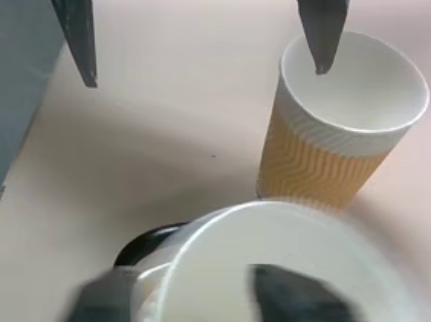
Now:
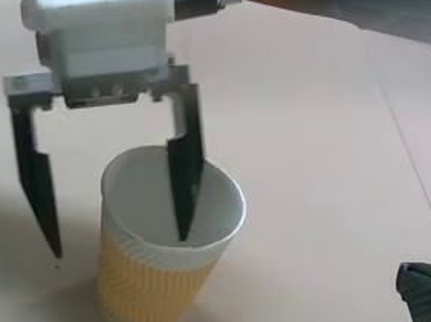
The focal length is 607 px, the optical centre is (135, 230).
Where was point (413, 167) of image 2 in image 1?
out of view
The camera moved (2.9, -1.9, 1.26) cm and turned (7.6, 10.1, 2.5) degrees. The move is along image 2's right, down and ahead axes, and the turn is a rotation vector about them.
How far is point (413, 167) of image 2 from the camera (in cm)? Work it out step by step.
Same point in image 1: out of view, so can't triangulate
Depth by eye ≈ 51.1 cm
